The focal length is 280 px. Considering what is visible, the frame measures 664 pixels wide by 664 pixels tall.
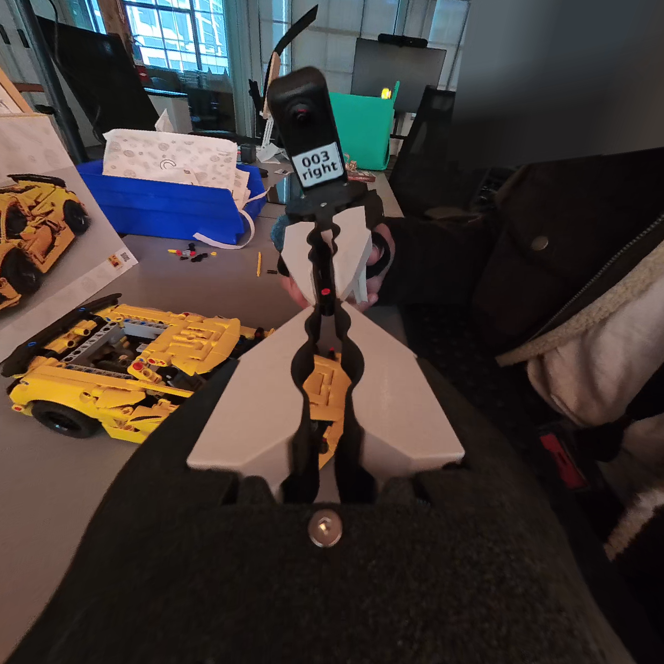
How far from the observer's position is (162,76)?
183.85 inches

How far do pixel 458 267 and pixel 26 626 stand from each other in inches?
17.75

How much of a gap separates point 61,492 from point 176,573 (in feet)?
0.783

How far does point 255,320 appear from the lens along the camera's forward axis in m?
0.369

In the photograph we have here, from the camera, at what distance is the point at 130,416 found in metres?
0.200

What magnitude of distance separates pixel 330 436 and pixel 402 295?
224mm

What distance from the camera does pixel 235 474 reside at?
0.205 feet

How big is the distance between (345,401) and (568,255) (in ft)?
0.836

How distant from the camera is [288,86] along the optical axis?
197 mm

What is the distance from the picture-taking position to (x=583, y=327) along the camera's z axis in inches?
10.85

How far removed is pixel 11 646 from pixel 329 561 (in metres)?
0.227

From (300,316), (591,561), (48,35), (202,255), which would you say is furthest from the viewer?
(48,35)

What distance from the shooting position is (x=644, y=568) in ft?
0.620

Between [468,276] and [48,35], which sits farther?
[48,35]

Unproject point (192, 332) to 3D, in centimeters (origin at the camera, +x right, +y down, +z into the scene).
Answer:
(-11.6, 0.1, 23.4)

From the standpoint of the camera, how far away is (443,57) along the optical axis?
4804 millimetres

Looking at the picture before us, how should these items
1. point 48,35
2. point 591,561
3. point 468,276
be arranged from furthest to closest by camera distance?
point 48,35
point 468,276
point 591,561

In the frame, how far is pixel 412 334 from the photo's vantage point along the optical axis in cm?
35.4

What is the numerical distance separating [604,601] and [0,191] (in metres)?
0.595

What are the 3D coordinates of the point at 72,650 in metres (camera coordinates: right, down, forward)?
(-0.035, 0.043, 0.038)

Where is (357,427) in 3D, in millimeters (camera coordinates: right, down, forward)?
(7, 25, 75)

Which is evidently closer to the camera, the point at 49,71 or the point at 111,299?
the point at 111,299

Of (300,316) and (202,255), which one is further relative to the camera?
(202,255)
